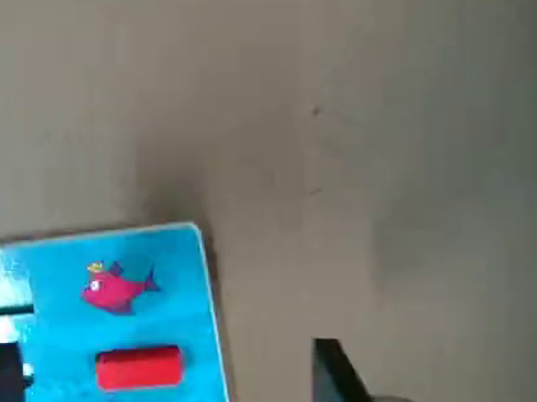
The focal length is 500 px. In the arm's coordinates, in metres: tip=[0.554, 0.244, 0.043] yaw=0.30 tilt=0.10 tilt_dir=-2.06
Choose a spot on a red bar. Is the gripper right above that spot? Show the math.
Red bar: at (138, 366)
Where the gripper would land: (182, 302)
Gap right in the picture: about -0.017 m
Gap up in the picture: about -0.023 m
Picture right, in the arm's axes = (cos(yaw), sin(yaw)) = (cos(0.30), sin(0.30)) = (0.955, 0.296)
Picture up, in the arm's axes = (-sin(yaw), cos(yaw)) = (-0.296, 0.955)
Move = gap right * picture right + gap up * picture up = -0.017 * (0.955, 0.296) + (-0.023) * (-0.296, 0.955) = (-0.009, -0.027) m
Goal = tip + move = (0.554, 0.244) + (-0.009, -0.027) = (0.545, 0.217) m
Distance to move = sqrt((-0.009)^2 + (-0.027)^2) = 0.028 m
Lined up (within 0.02 m)? 0.028 >= 0.02, so no
